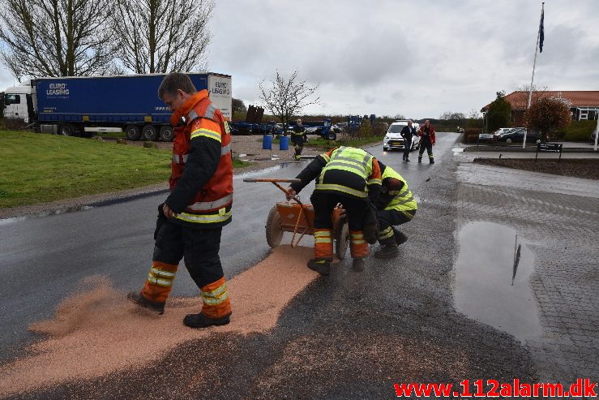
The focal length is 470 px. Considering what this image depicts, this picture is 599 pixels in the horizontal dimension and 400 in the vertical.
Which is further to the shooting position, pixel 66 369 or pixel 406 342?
pixel 406 342

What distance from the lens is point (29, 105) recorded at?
30203 mm

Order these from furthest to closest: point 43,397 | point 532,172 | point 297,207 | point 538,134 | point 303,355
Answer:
1. point 538,134
2. point 532,172
3. point 297,207
4. point 303,355
5. point 43,397

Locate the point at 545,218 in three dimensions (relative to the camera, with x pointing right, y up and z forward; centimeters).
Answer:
(475, -36, 904)

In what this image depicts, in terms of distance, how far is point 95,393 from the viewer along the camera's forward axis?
2818mm

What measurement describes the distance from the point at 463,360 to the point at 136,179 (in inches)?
442

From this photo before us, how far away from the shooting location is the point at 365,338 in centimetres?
367

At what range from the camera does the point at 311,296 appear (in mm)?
4527

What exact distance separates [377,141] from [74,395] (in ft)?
127

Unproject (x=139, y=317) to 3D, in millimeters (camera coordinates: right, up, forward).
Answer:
(-1331, -980, 3895)

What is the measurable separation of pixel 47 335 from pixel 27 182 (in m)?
9.56

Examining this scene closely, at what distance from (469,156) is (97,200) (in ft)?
66.8

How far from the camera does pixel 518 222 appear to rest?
859 cm

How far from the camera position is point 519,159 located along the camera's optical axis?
22.7 metres

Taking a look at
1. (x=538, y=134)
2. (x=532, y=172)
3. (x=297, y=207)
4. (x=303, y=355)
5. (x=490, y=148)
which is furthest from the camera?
(x=538, y=134)

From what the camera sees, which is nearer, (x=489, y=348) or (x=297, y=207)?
(x=489, y=348)

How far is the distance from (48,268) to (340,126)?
41.8 meters

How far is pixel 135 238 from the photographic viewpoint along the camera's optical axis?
21.7 ft

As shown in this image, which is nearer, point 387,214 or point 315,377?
point 315,377

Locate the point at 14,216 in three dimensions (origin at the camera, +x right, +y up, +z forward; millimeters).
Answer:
(-4895, -279, 8039)

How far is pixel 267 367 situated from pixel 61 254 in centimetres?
379

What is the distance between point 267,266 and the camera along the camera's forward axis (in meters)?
5.42

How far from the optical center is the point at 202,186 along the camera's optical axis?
134 inches
